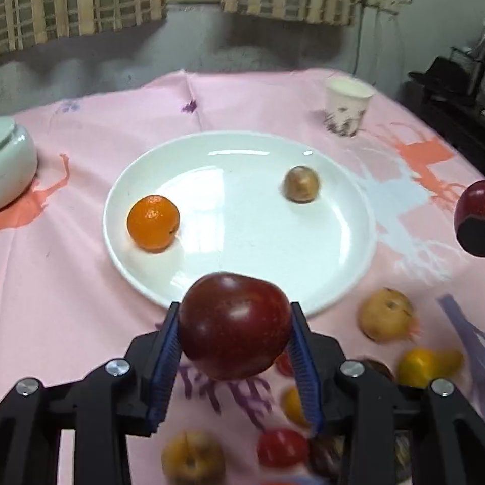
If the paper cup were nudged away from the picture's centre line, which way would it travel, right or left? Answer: Right
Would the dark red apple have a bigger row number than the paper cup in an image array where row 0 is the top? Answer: Yes
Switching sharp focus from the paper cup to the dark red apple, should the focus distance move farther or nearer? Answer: Nearer
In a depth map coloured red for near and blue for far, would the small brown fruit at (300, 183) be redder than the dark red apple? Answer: No
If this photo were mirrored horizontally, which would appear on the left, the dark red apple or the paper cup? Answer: The paper cup
